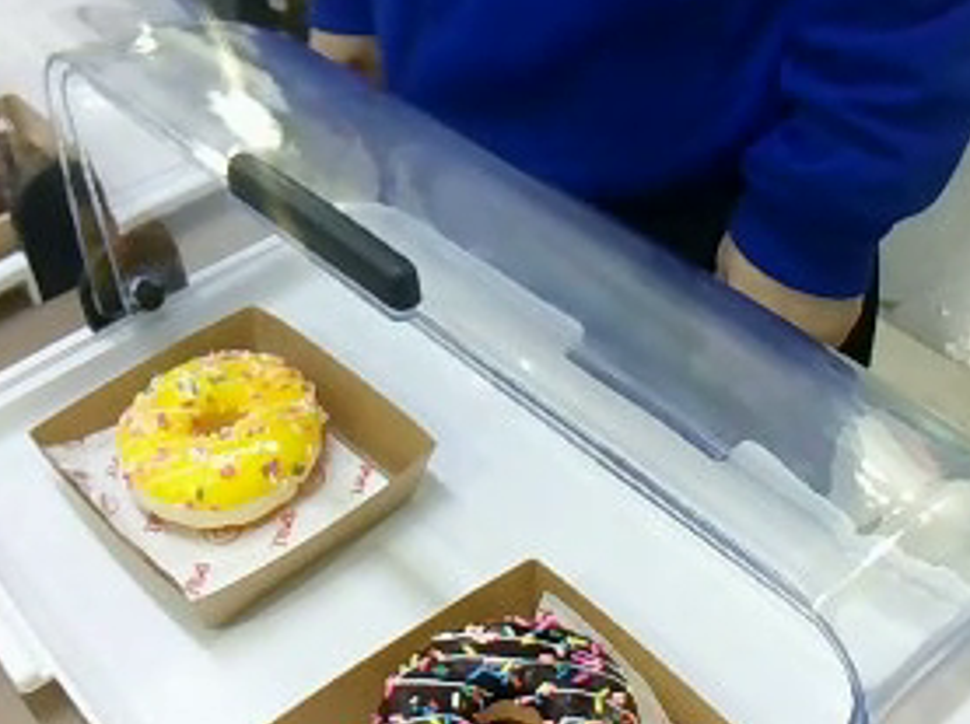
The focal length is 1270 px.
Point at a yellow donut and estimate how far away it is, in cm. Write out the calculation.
Location: (222, 438)
Edge pixels: (117, 440), (320, 440)
Span in the image = 320 - 117 = 203 px
Physical span ≈ 9.4 cm
Depth = focal length × physical span / span in the image = 1270 × 9.4 / 203 = 58.8 cm
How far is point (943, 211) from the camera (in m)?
2.104
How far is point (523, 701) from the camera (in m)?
0.435
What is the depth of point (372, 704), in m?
0.461
